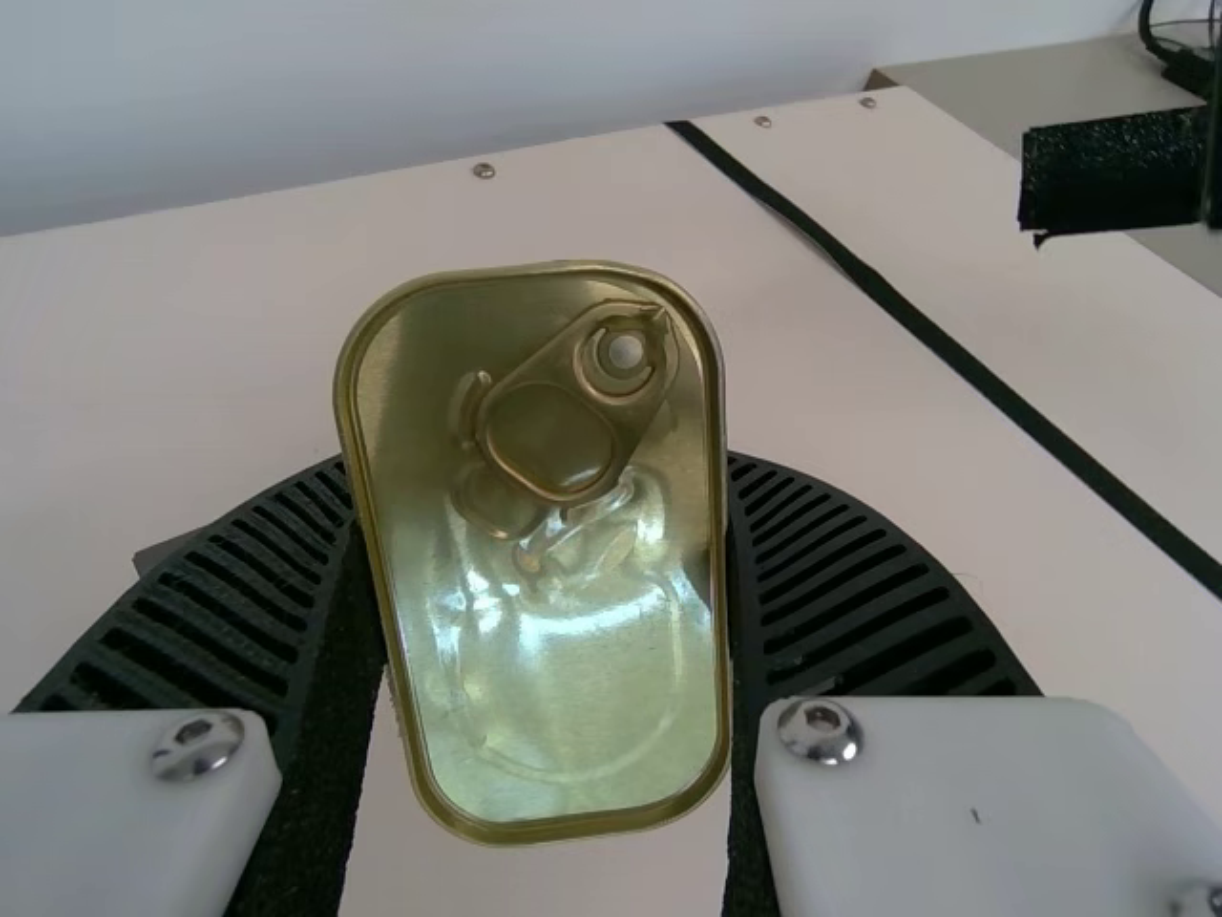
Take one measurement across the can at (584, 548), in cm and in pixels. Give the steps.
Actual size: about 5.1 cm
Opposite edges: (373, 570), (724, 534)
Apparent size = sqrt((724 - 373)^2 + (570 - 534)^2) = 353 px
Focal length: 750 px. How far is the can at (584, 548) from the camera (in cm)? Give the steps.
Depth = focal length * actual size / apparent size = 750 * 5.1 / 353 = 10.8 cm
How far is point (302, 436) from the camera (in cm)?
31.7
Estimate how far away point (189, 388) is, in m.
0.320
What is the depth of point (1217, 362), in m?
0.518
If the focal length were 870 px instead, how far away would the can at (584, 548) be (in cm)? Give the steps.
Depth = focal length * actual size / apparent size = 870 * 5.1 / 353 = 12.6 cm
